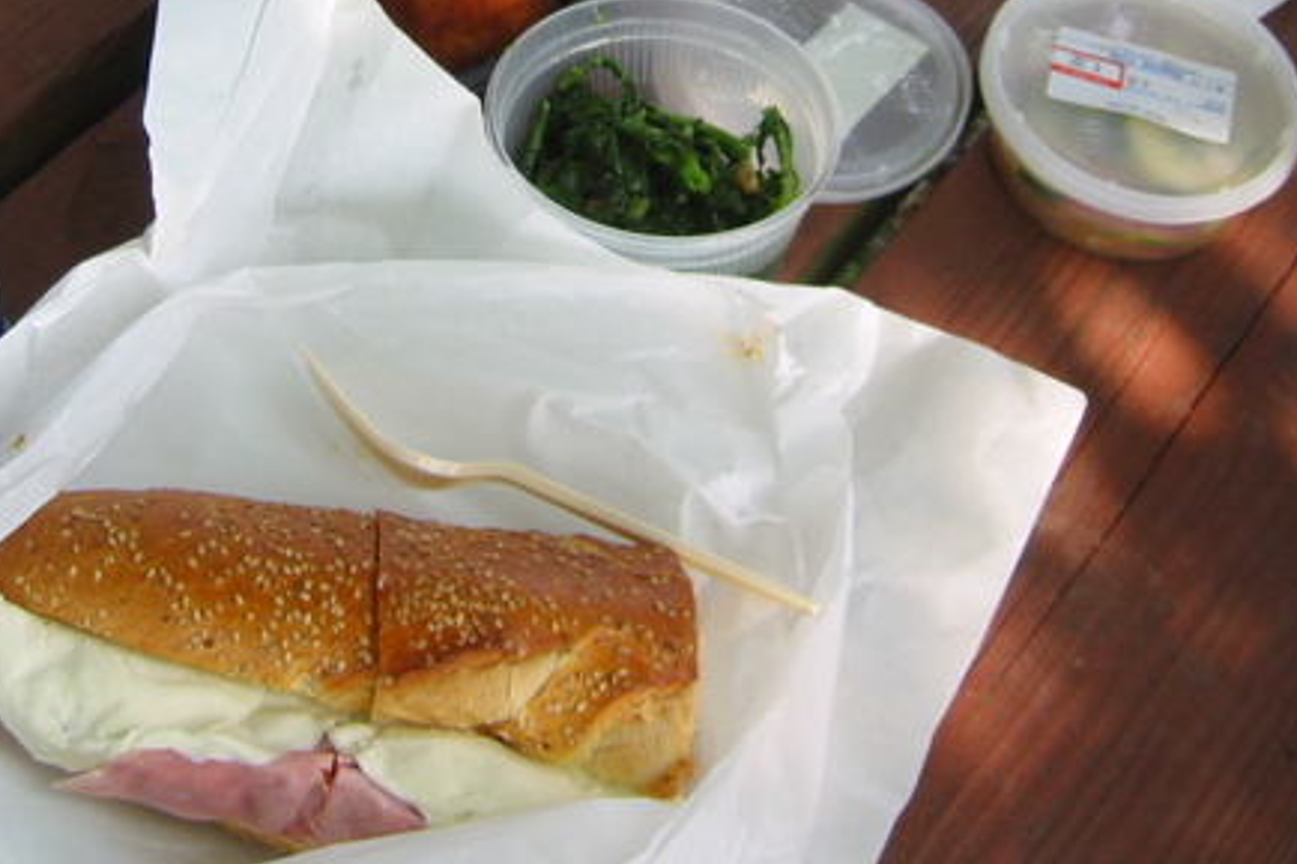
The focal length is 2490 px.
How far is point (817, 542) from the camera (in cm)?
76.3
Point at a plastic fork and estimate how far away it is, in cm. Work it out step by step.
Position in the image: (551, 494)
Endpoints: (300, 357), (820, 608)
Size in the image = √((820 - 300)² + (608 - 357)²) = 577 px
Actual size ≈ 18.1 cm
Depth = focal length × actual size / size in the image = 2490 × 18.1 / 577 = 78.1 cm
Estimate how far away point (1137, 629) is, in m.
0.796
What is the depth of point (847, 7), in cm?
97.3
